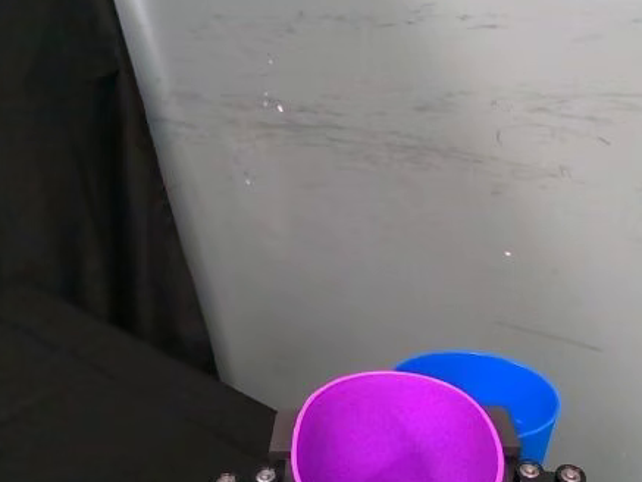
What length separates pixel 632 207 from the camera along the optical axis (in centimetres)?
52.1

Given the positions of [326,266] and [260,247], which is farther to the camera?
[260,247]

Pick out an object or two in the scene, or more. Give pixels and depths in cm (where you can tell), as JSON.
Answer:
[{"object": "blue cup", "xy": [511, 396]}, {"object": "purple cup", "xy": [394, 469], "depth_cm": 16.3}]

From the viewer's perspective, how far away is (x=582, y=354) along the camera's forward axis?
61.0 cm

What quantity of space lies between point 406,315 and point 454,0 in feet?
1.271

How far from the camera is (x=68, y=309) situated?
0.693 m

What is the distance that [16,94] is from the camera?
2.617ft

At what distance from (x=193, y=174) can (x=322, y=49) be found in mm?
354

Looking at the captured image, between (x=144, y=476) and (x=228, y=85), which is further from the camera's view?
(x=228, y=85)

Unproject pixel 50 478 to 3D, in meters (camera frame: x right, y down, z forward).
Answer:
(-0.203, 0.178, 0.441)

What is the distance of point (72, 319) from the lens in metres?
0.669

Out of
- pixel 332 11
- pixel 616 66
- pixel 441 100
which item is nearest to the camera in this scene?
pixel 616 66

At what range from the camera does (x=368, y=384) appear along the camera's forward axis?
16.0cm

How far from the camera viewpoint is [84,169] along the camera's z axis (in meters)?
0.883

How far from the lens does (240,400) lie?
19.82 inches

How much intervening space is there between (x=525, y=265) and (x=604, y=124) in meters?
0.172

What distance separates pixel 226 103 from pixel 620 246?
21.62 inches

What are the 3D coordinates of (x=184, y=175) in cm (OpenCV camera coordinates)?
(-22.4, -10.8, 96.4)
